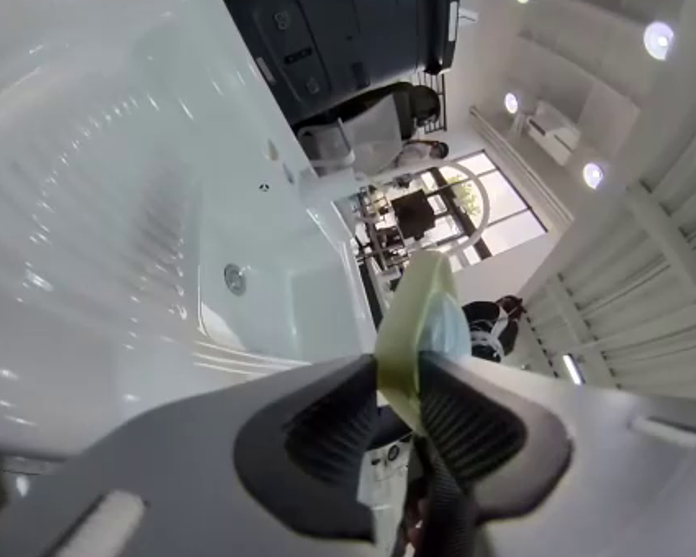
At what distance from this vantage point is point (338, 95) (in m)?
0.692

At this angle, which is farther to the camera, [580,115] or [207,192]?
[580,115]

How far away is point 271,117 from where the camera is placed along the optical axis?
1.196ft

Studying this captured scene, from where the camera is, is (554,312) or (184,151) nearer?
(184,151)

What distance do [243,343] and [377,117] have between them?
1187 millimetres

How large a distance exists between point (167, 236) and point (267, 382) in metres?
0.333

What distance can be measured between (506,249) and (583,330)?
2.533m

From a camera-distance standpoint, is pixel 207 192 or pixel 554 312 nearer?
pixel 207 192

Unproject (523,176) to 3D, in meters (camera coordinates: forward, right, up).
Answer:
(4.582, 4.111, 2.356)

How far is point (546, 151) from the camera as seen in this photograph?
4.154 m

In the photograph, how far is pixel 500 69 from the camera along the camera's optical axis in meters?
3.889

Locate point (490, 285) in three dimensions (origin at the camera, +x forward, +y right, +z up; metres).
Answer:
(4.350, 2.759, -0.212)

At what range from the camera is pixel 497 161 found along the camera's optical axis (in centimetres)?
513.8

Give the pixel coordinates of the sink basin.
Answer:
[81, 213]

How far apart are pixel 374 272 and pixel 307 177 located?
0.855 metres

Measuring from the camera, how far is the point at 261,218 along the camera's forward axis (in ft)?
1.460

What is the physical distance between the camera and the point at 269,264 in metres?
0.545

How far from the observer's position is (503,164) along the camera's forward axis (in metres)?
5.057
